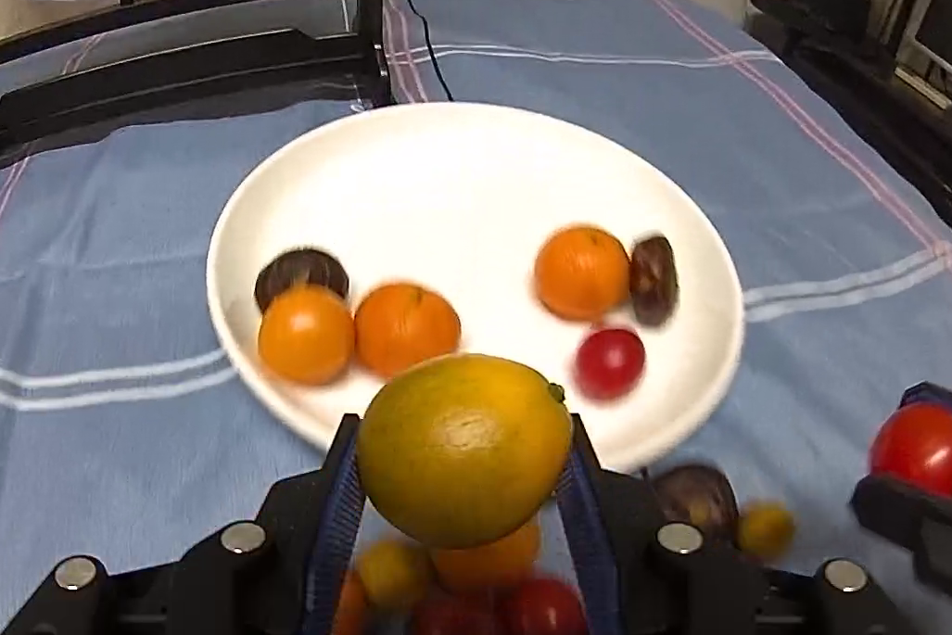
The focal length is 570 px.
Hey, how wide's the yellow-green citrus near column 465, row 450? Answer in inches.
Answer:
1.4 in
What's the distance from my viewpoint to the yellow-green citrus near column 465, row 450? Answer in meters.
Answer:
0.093 m
